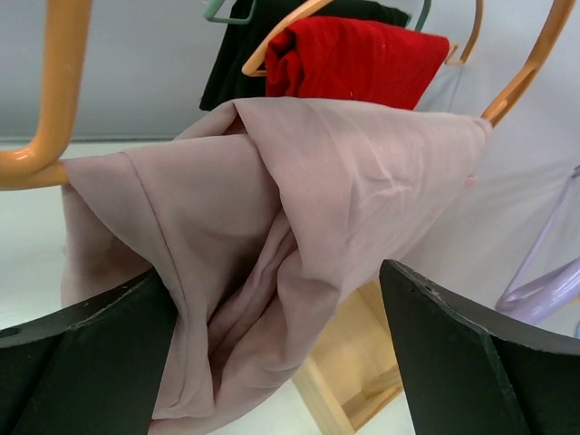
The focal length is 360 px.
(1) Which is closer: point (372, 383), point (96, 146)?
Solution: point (372, 383)
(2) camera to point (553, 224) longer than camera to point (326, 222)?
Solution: yep
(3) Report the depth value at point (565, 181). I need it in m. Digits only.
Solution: 0.482
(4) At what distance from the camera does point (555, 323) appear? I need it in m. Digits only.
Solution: 0.515
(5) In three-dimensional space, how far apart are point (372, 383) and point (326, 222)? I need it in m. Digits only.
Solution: 0.512
